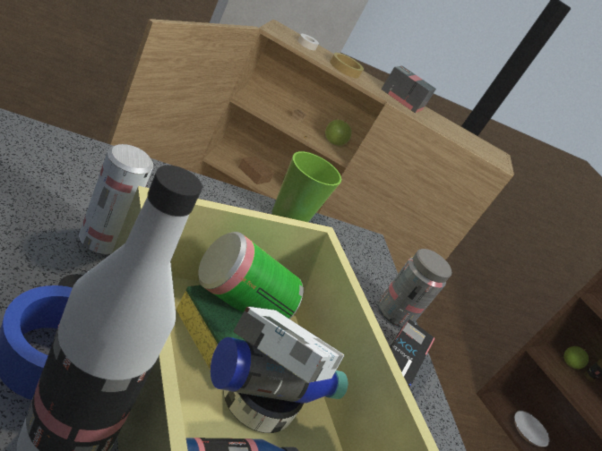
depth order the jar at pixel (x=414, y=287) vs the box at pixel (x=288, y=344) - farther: the jar
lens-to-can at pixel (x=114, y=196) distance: 667 millimetres
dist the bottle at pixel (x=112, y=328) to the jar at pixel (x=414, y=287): 544 millimetres
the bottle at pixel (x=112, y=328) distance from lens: 389 millimetres
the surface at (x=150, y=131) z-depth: 1551 millimetres
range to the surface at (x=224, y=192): 957 millimetres
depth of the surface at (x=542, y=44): 2244 millimetres
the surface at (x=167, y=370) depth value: 480 millimetres
